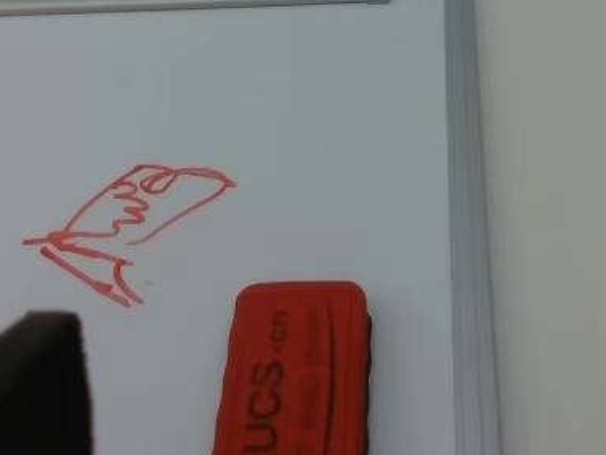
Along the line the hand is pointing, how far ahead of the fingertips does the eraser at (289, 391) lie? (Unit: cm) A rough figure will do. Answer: 21
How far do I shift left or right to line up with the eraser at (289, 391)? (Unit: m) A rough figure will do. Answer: left 0.04
